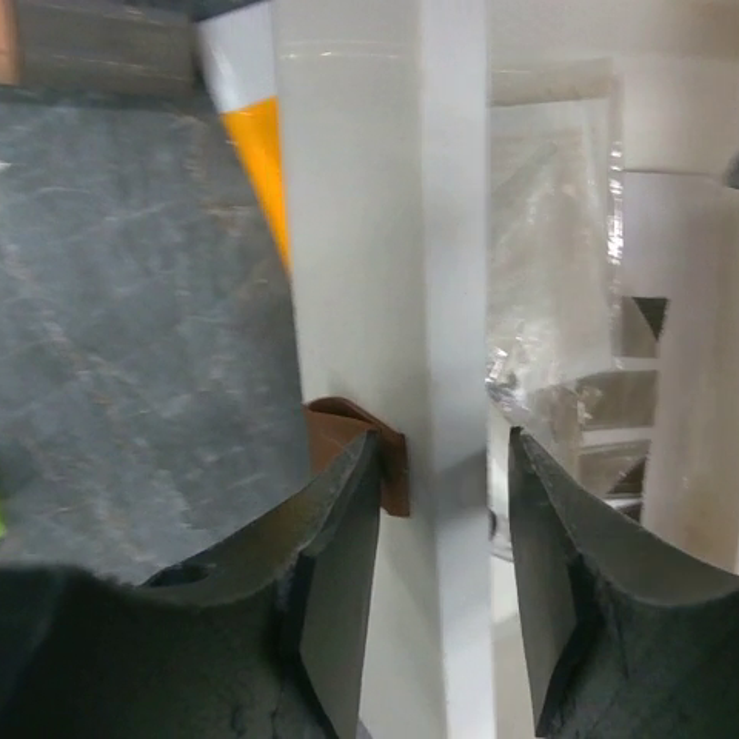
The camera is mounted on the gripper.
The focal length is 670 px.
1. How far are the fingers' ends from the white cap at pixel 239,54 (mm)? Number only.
150
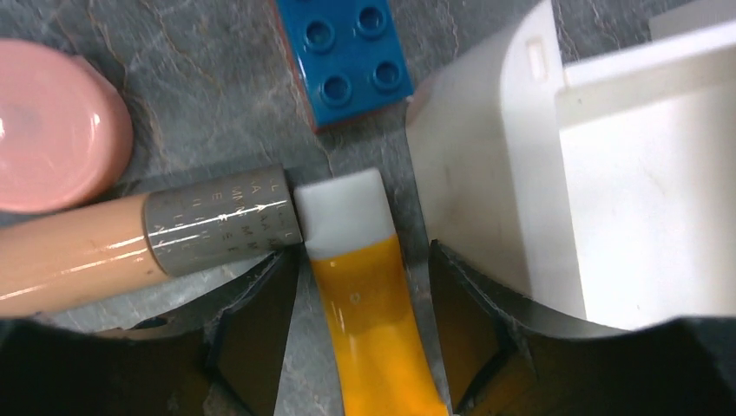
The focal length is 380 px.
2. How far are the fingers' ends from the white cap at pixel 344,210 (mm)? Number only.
23
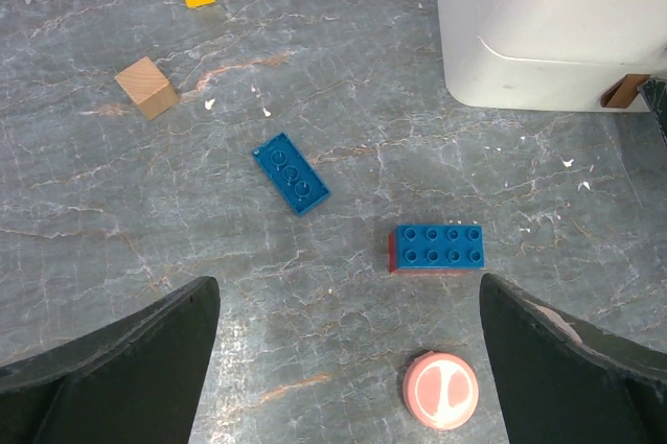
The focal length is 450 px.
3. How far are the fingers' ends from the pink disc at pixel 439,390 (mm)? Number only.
216
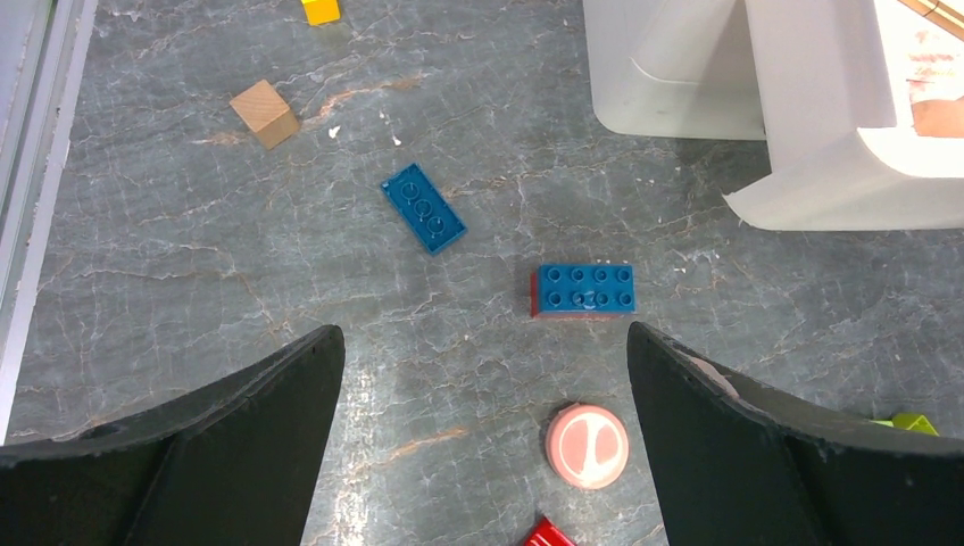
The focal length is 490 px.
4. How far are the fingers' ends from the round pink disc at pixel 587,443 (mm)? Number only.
214
